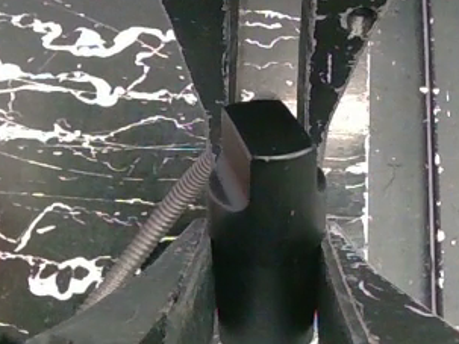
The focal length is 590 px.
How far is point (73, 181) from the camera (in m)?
0.38
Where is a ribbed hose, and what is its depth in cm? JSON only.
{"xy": [158, 223], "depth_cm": 35.9}
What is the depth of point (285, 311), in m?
0.13
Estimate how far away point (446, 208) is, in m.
0.36
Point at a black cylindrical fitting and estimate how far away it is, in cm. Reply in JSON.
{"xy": [270, 231], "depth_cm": 11.5}
